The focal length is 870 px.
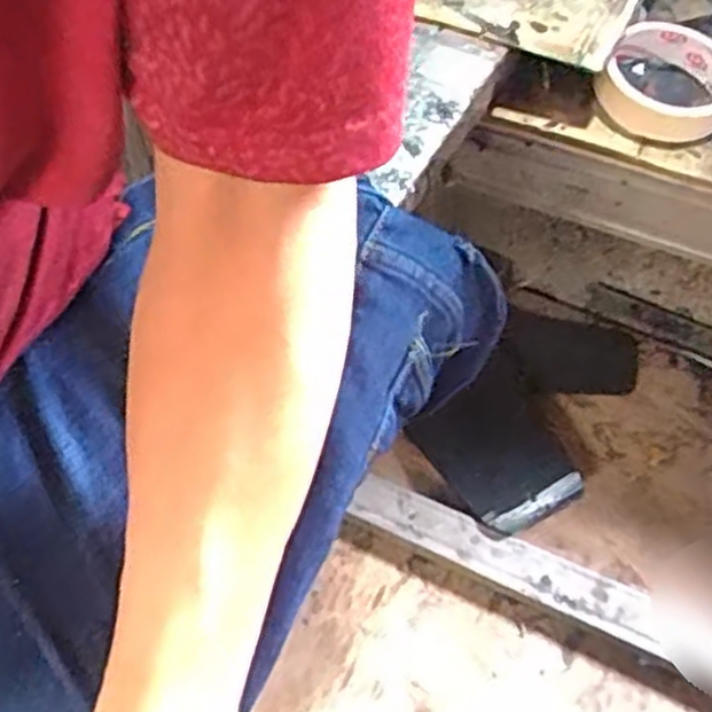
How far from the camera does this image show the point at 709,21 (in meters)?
0.624

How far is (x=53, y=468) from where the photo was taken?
0.410 m

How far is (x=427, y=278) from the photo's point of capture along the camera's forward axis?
41.0cm

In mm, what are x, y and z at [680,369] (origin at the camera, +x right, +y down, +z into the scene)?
(506, 18, 1373)

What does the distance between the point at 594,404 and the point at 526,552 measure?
0.276 metres

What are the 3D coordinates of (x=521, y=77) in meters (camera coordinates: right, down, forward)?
(0.115, -0.195, 0.595)

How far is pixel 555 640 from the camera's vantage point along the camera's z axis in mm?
1209

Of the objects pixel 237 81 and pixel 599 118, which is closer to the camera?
pixel 237 81

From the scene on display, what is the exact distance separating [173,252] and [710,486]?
1.206 m

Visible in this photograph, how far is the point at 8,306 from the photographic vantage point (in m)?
0.420

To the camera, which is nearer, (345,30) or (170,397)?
(345,30)

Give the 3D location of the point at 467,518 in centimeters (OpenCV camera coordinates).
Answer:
(15.7, 22.9, 126.1)

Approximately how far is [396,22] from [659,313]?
48.04 inches

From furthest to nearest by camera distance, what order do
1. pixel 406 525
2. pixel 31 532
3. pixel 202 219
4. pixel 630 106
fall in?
pixel 406 525 → pixel 630 106 → pixel 31 532 → pixel 202 219

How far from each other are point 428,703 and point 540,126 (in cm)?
84.7

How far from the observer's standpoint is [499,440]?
4.310ft

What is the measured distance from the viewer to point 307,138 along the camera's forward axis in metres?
0.264

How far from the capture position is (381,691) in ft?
3.844

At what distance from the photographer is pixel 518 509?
125.6 centimetres

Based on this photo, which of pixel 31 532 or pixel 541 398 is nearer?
pixel 31 532

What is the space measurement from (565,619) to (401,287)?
92.2cm

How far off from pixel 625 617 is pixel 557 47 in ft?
2.806

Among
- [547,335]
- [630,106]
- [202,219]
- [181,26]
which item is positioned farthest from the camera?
[547,335]
